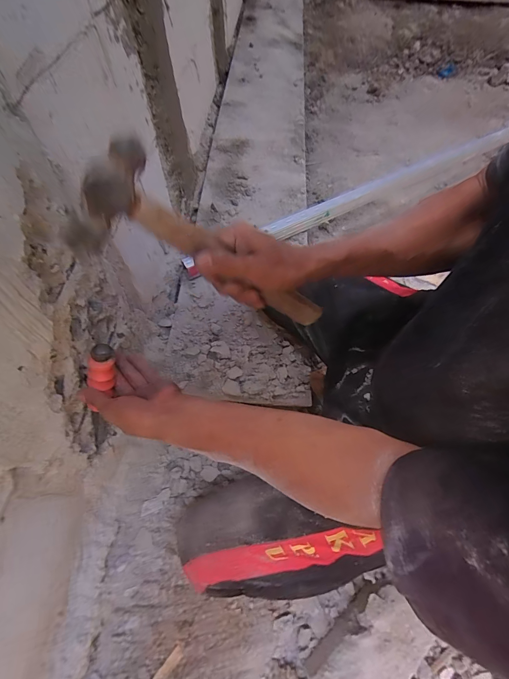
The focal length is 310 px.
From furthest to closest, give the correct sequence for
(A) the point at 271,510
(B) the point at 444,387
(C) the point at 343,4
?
(C) the point at 343,4
(A) the point at 271,510
(B) the point at 444,387

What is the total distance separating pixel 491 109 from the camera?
129.3 centimetres

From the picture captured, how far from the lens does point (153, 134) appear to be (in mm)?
589

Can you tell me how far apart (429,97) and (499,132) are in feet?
1.599

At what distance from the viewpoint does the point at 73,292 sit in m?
0.383

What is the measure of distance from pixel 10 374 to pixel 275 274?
10.56 inches

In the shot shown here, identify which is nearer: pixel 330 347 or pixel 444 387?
pixel 444 387

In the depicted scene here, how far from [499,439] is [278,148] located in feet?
3.293

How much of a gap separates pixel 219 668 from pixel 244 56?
172.3 cm

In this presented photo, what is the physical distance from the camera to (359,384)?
19.45 inches

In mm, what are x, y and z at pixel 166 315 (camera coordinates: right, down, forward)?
(-191, -52, 685)

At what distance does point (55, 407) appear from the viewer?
363mm

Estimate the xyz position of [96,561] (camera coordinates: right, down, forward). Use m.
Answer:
(-0.235, 0.331, 0.470)

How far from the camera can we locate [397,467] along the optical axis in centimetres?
26.2

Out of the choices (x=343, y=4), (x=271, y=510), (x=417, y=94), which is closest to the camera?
(x=271, y=510)

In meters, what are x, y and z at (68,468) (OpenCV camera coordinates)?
(-0.240, 0.166, 0.406)

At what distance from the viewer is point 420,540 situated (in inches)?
8.69

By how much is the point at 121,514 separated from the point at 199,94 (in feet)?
3.661

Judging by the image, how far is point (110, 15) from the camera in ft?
1.347

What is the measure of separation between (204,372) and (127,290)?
198 mm

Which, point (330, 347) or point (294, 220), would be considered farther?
point (294, 220)

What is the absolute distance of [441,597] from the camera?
8.34 inches

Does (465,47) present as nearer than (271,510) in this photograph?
No
